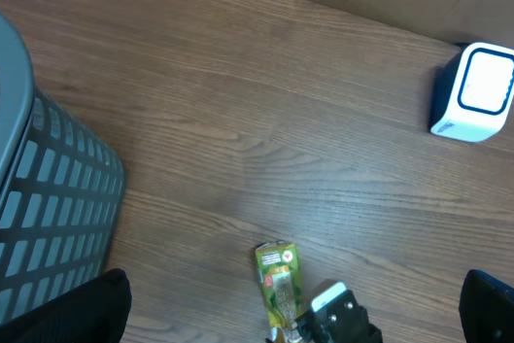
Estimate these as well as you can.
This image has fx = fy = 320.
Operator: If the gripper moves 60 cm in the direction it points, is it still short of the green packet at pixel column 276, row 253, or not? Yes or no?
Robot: No
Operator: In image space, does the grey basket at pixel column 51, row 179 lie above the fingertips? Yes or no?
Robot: Yes.
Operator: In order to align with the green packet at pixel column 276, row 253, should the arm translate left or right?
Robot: Left, no doubt.
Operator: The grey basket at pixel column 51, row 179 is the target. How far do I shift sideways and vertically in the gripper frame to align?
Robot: The alignment correction needed for the grey basket at pixel column 51, row 179 in the end effector's frame is 19.3 cm left and 4.1 cm down.
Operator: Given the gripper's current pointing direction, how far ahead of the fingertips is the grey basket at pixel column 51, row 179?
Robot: About 15.5 cm.
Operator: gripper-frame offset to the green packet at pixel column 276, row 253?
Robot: Move 1.9 cm left, 20.1 cm down and 25.8 cm forward.
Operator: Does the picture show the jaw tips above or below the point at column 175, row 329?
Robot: The jaw tips appear above the point at column 175, row 329 in the picture.
